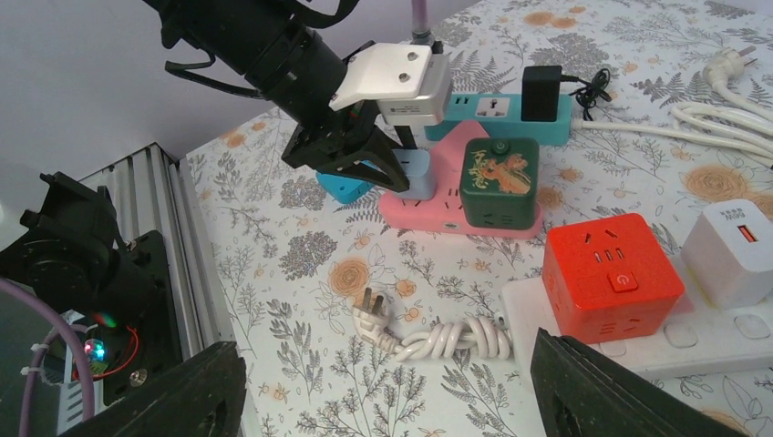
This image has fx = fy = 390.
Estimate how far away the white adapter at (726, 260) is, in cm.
24.8
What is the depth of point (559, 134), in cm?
40.6
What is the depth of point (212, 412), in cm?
8.3
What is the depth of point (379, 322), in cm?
31.9
